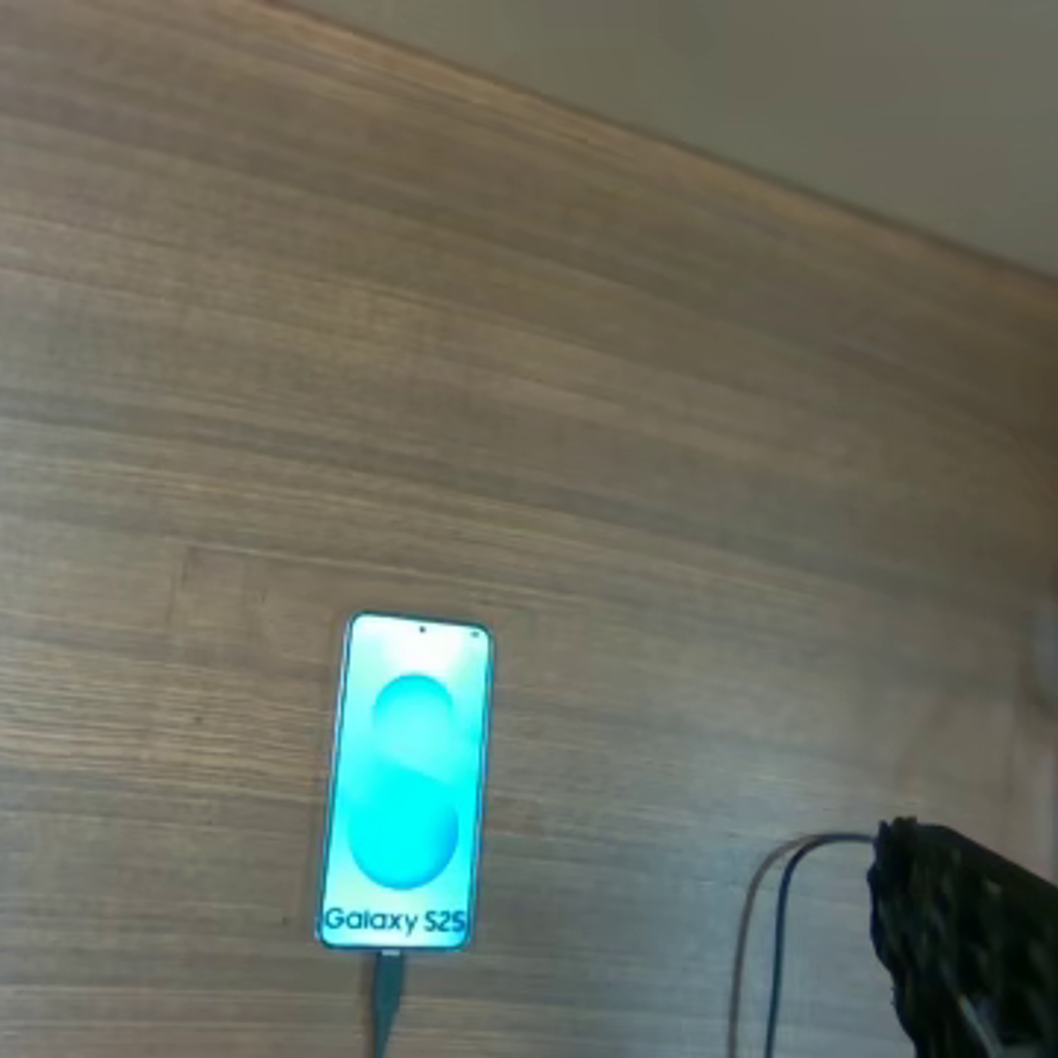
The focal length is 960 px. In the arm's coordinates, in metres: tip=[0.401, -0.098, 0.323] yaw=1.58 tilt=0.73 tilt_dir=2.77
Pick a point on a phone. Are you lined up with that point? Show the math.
Phone: at (418, 659)
Going straight down, the gripper lands at: (197, 764)
Offset right in the picture ~ 0.096 m
Offset up in the picture ~ 0.048 m
Picture right, in the arm's axes = (cos(yaw), sin(yaw)) = (cos(1.58), sin(1.58)) = (-0.009, 1.000)
Picture up, in the arm's axes = (-sin(yaw), cos(yaw)) = (-1.000, -0.009)
Move = offset right * picture right + offset up * picture up = 0.096 * (-0.009, 1.000) + 0.048 * (-1.000, -0.009) = (-0.049, 0.096) m
New position = tip + move = (0.401, -0.098) + (-0.049, 0.096) = (0.352, -0.002) m
Length of the move = sqrt((-0.049)**2 + 0.096**2) = 0.108 m
Lined up (within 0.02 m)? 0.108 >= 0.02, so no
